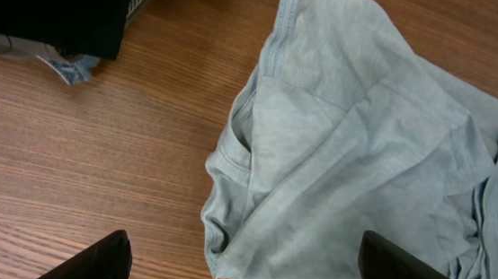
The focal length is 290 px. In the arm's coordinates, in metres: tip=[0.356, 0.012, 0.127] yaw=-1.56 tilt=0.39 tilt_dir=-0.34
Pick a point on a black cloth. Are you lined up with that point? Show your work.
Black cloth: at (66, 14)
Spot straight below the gripper: (222, 172)
Error right in the image ≈ -0.065 m
Error up in the image ≈ 0.080 m
Image right, in the arm's axes = (cos(yaw), sin(yaw)) = (cos(-1.56), sin(-1.56)) = (0.011, -1.000)
Image up, in the arm's axes = (-sin(yaw), cos(yaw)) = (1.000, 0.011)
Move = error right * image right + error up * image up = -0.065 * (0.011, -1.000) + 0.080 * (1.000, 0.011) = (0.079, 0.066) m
Goal = tip + move = (0.356, 0.012) + (0.079, 0.066) = (0.435, 0.078) m
Length of the move = sqrt(0.079^2 + 0.066^2) = 0.103 m
Lined up (within 0.02 m)? 0.103 >= 0.02, so no
